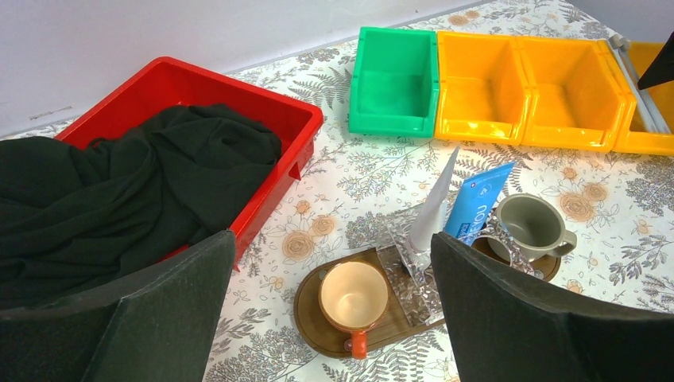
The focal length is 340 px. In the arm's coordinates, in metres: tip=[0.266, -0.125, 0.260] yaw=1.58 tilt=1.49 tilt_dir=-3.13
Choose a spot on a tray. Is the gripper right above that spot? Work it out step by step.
Tray: at (321, 336)
Going straight down, the gripper lands at: (344, 345)
Error right in the image ≈ -0.022 m
Error up in the image ≈ 0.010 m
Image right, in the arm's axes = (cos(yaw), sin(yaw)) = (cos(1.58), sin(1.58)) = (-0.009, 1.000)
Image up, in the arm's axes = (-sin(yaw), cos(yaw)) = (-1.000, -0.009)
Move = error right × image right + error up × image up = -0.022 × (-0.009, 1.000) + 0.010 × (-1.000, -0.009) = (-0.010, -0.022) m
Goal = tip + move = (0.266, -0.125) + (-0.010, -0.022) = (0.256, -0.147) m
Distance to move = √((-0.010)² + (-0.022)²) = 0.024 m
Lined up (within 0.02 m)? 0.024 ≥ 0.02, so no
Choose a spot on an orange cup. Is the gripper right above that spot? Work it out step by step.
Orange cup: at (354, 284)
Going straight down, the gripper lands at: (344, 345)
Error right in the image ≈ 0.011 m
Error up in the image ≈ 0.045 m
Image right, in the arm's axes = (cos(yaw), sin(yaw)) = (cos(1.58), sin(1.58)) = (-0.009, 1.000)
Image up, in the arm's axes = (-sin(yaw), cos(yaw)) = (-1.000, -0.009)
Move = error right × image right + error up × image up = 0.011 × (-0.009, 1.000) + 0.045 × (-1.000, -0.009) = (-0.045, 0.011) m
Goal = tip + move = (0.266, -0.125) + (-0.045, 0.011) = (0.221, -0.114) m
Distance to move = √((-0.045)² + 0.011²) = 0.046 m
Lined up (within 0.02 m)? 0.046 ≥ 0.02, so no
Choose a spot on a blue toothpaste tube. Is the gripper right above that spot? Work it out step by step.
Blue toothpaste tube: at (483, 186)
Going straight down, the gripper lands at: (344, 345)
Error right in the image ≈ 0.114 m
Error up in the image ≈ 0.089 m
Image right, in the arm's axes = (cos(yaw), sin(yaw)) = (cos(1.58), sin(1.58)) = (-0.009, 1.000)
Image up, in the arm's axes = (-sin(yaw), cos(yaw)) = (-1.000, -0.009)
Move = error right × image right + error up × image up = 0.114 × (-0.009, 1.000) + 0.089 × (-1.000, -0.009) = (-0.090, 0.113) m
Goal = tip + move = (0.266, -0.125) + (-0.090, 0.113) = (0.176, -0.012) m
Distance to move = √((-0.090)² + 0.113²) = 0.144 m
Lined up (within 0.02 m)? 0.144 ≥ 0.02, so no
